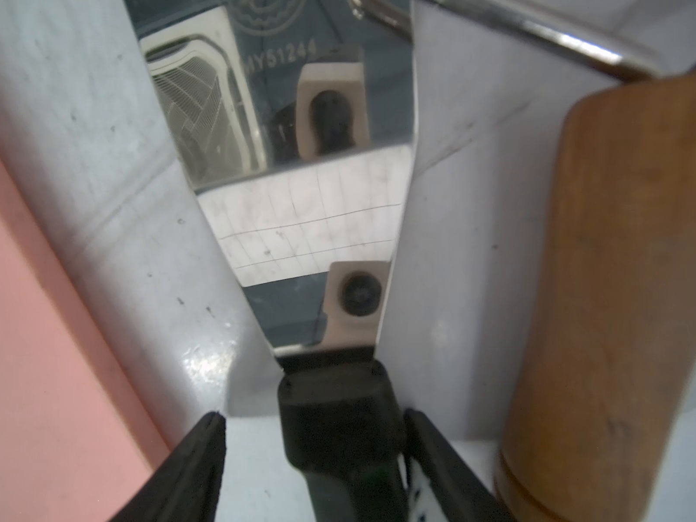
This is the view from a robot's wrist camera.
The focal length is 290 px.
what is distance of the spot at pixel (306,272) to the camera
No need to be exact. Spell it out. seventy-one millimetres
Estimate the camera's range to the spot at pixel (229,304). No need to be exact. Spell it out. eighty-six millimetres
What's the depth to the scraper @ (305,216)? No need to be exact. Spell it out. sixty-seven millimetres
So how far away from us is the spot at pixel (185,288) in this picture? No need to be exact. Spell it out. eighty-five millimetres
